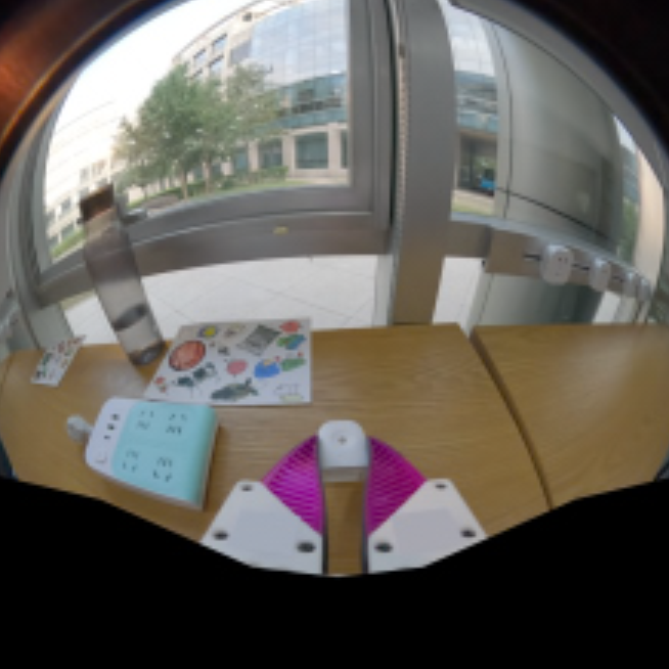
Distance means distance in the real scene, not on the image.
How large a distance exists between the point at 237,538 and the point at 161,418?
7.97 inches

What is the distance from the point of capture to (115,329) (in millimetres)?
272

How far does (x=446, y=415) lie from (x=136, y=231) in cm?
51.4

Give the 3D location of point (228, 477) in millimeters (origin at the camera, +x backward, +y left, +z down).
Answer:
(-200, 94, 126)

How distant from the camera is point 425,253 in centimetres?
30.8

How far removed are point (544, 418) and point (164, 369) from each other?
0.476 meters

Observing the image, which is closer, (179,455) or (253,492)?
(253,492)

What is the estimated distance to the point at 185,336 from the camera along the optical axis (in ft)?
1.173

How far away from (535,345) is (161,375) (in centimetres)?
53.2

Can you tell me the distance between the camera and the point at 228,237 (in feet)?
1.085

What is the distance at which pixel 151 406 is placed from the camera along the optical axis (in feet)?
0.725

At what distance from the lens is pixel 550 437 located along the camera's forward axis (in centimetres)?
20.1

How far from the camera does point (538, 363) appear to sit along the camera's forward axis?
0.950ft

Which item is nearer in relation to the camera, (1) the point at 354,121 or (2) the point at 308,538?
(2) the point at 308,538

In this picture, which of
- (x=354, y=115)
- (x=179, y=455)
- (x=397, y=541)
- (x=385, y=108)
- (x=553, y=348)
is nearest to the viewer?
(x=397, y=541)

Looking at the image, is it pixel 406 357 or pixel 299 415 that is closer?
pixel 299 415

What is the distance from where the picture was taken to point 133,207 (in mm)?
328

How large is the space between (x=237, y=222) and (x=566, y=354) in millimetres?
523

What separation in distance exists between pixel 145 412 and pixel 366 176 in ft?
1.258

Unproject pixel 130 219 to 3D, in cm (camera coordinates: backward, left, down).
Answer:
(-32.7, 35.5, -19.9)

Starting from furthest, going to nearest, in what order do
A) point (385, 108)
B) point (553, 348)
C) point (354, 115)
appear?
point (553, 348) > point (354, 115) > point (385, 108)

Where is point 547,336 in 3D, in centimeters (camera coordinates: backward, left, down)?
(-33.5, -34.9, 0.3)

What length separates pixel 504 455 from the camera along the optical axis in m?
0.200
